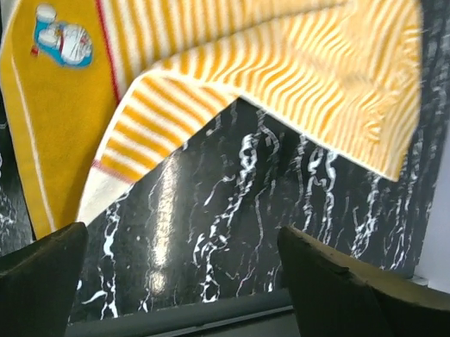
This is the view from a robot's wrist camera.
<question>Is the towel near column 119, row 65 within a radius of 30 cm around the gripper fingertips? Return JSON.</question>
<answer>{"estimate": true}</answer>
